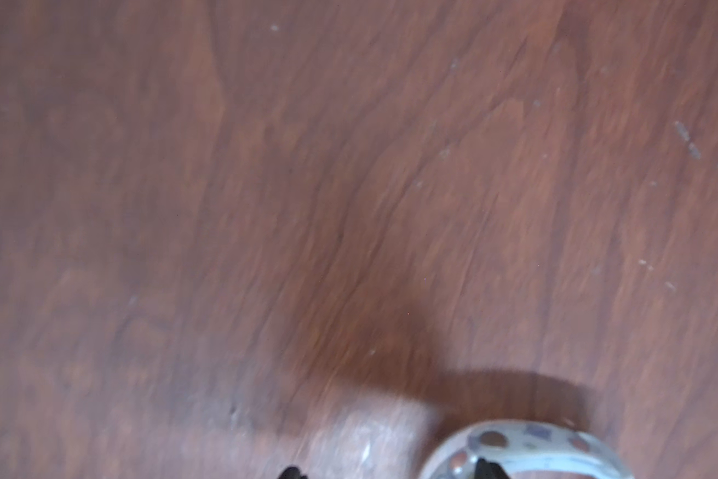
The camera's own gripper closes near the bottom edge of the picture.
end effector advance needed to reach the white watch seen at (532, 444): 0.01 m
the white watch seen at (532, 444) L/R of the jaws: right
